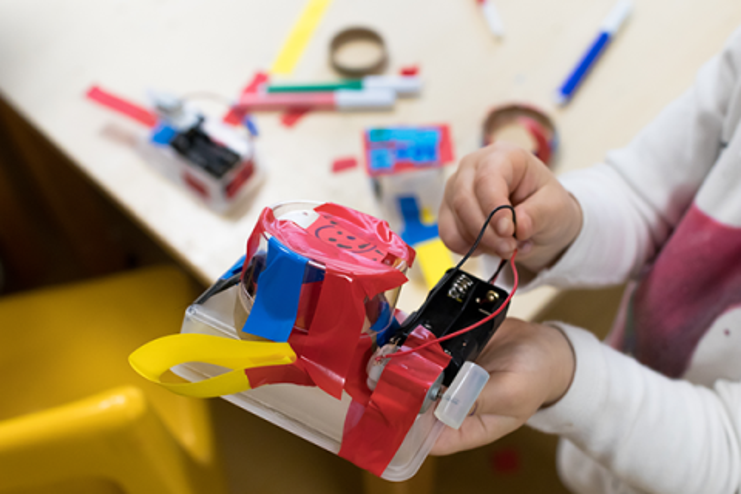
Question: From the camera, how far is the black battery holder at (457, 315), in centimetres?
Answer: 36.6 cm.

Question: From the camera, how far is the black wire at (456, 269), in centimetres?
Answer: 38.0 cm.

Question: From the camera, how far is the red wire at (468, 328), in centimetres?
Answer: 35.7 cm.

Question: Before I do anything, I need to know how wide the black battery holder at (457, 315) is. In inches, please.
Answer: 1.4 in.

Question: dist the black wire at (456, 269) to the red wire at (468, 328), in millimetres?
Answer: 35 mm.

